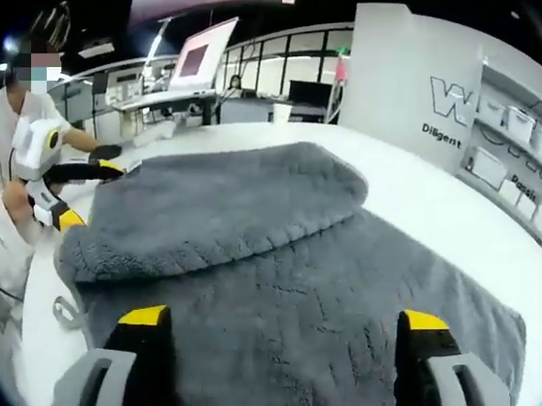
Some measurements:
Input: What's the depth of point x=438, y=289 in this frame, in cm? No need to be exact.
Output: approximately 14 centimetres
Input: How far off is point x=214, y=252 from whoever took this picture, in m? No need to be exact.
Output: approximately 0.15 metres
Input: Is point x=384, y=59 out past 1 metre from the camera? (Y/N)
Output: Y
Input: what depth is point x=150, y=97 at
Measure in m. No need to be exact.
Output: approximately 0.47 metres
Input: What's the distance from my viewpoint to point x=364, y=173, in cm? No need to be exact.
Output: approximately 40 centimetres
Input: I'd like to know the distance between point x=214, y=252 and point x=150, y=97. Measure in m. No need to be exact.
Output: approximately 0.56 metres
